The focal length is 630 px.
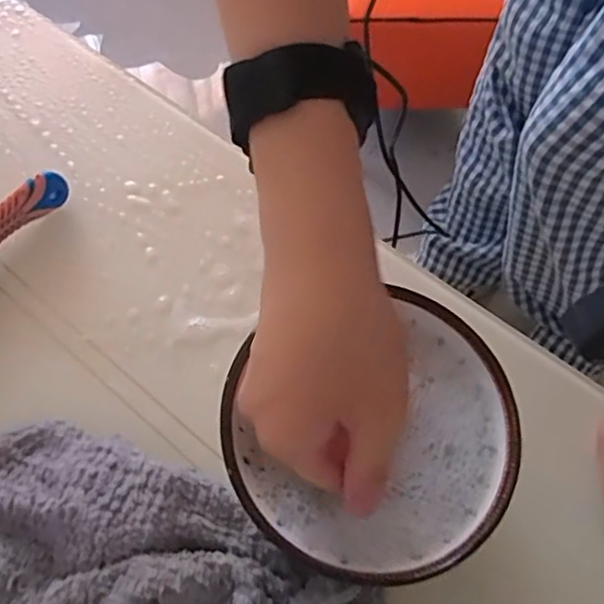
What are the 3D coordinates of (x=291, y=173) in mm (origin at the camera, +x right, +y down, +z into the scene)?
(-4, -47, 226)

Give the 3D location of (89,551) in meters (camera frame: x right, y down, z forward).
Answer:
(-0.095, 0.111, 0.295)

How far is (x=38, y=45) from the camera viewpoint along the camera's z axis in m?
0.478

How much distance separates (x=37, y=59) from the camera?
472mm

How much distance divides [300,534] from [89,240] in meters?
0.230

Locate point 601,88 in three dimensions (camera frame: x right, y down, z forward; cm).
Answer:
(21.1, -15.1, 43.2)

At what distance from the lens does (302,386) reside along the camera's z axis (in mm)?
235

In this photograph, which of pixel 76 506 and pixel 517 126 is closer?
pixel 76 506

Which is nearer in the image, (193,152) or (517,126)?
(193,152)

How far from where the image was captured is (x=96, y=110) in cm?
44.7

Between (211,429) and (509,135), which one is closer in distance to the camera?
(211,429)

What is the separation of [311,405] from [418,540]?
0.282 feet

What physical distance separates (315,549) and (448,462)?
0.228ft

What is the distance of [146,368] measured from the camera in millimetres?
365

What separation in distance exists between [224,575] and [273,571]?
0.025 m

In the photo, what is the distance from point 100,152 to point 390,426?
11.63 inches

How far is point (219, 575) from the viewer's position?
0.280 metres

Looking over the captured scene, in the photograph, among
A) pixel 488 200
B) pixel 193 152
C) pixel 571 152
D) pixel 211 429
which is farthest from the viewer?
pixel 488 200

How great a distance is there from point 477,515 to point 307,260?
0.443ft

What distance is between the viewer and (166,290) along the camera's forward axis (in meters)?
0.385

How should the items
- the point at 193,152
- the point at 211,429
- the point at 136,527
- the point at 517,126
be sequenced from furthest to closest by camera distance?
the point at 517,126 > the point at 193,152 > the point at 211,429 > the point at 136,527

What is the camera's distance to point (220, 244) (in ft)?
1.307

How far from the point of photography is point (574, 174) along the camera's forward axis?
0.497m
